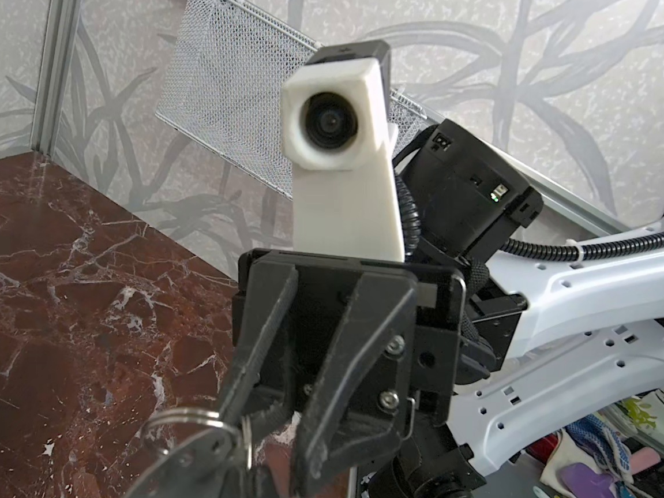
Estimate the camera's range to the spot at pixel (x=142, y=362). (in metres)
0.441 metres
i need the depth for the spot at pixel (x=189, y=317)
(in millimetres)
551 millimetres
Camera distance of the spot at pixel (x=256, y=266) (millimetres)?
167 millimetres
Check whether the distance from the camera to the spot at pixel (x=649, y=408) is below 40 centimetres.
nope
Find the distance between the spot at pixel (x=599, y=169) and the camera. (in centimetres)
64.4 centimetres
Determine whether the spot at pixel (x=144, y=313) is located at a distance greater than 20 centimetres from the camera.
yep
